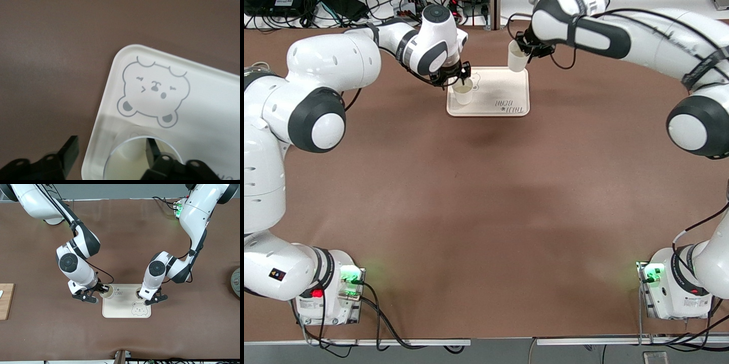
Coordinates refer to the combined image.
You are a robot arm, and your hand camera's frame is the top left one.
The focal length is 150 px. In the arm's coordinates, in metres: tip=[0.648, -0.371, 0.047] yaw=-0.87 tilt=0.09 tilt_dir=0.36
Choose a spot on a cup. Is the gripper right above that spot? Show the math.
Cup: at (129, 161)
Going straight down, the gripper lands at: (112, 146)
Gap right in the image ~ 0.022 m
Gap up in the image ~ -0.039 m
Image right, in the arm's axes = (cos(yaw), sin(yaw)) = (cos(-0.87), sin(-0.87)) = (0.645, -0.764)
Image up, in the arm's axes = (-sin(yaw), cos(yaw)) = (0.764, 0.645)
Move = gap right * image right + gap up * image up = 0.022 * (0.645, -0.764) + (-0.039) * (0.764, 0.645) = (-0.016, -0.042) m
New position = tip + move = (0.648, -0.371) + (-0.016, -0.042) = (0.632, -0.413) m
Length of the move = sqrt((-0.016)**2 + (-0.042)**2) = 0.045 m
Lined up (within 0.02 m)? 0.045 >= 0.02, so no
